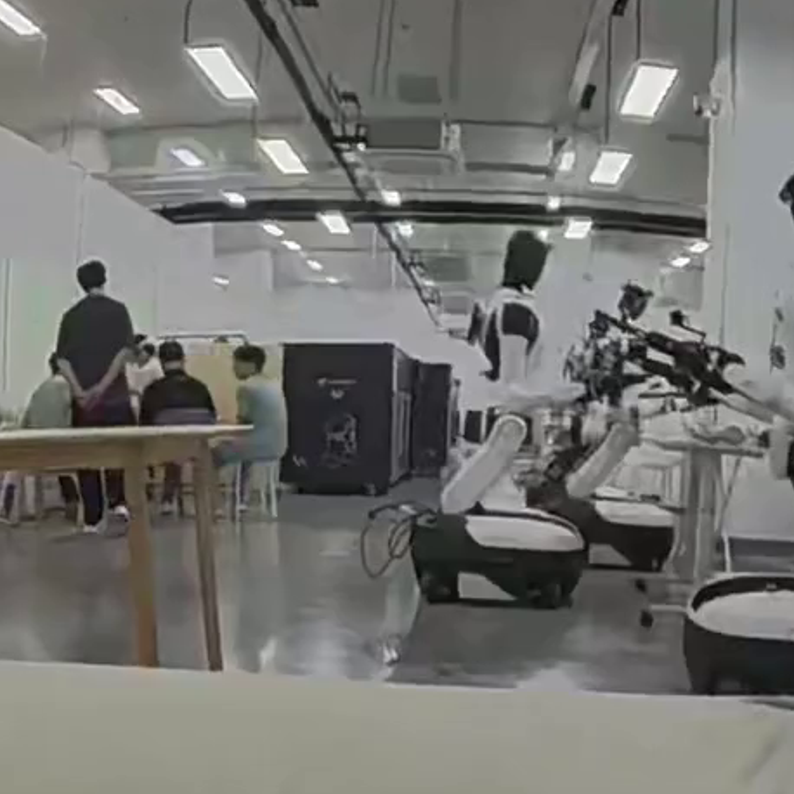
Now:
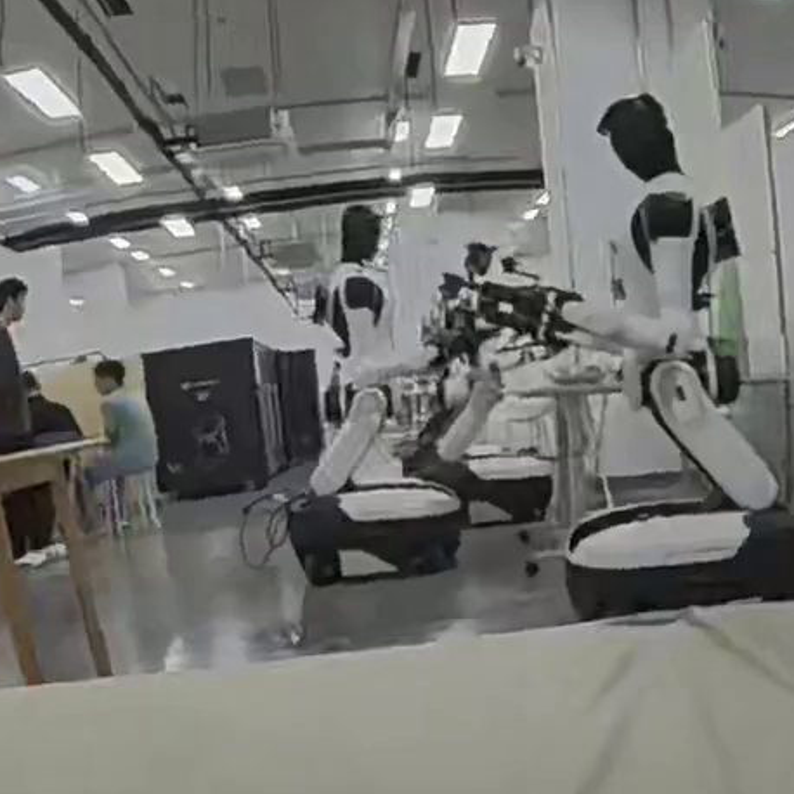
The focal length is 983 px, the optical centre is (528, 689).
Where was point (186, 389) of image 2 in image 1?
[322, 385]
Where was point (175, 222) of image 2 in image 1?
[332, 218]
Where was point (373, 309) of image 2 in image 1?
[527, 337]
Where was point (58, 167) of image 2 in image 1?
[224, 146]
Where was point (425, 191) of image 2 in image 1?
[582, 224]
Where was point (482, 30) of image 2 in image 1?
[663, 73]
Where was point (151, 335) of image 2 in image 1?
[293, 326]
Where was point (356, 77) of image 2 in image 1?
[530, 101]
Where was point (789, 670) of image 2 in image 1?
out of view
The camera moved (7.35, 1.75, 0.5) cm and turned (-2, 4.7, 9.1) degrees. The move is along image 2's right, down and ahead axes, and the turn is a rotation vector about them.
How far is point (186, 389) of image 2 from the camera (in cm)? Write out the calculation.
Match in image 1: (322, 385)
Lens distortion: too large to triangulate
Depth by eye ≈ 752.3 cm
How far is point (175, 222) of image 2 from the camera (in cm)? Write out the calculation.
Match in image 1: (332, 218)
Lens distortion: too large to triangulate
Depth by eye ≈ 734.6 cm
